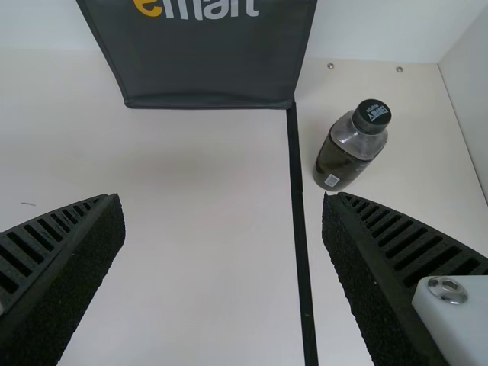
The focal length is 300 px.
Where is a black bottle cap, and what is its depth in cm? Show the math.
Pixel: (371, 116)
Endpoints: (360, 131), (382, 102)
Apparent size = √((382 − 360)² + (131 − 102)²) = 36 px
Physical size ≈ 4.1 cm
Depth = focal length × physical size ÷ apparent size = 300 × 4.1 ÷ 36 = 34.2 cm
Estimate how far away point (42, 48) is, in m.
0.57
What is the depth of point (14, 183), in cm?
45.9
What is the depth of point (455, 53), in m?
0.56
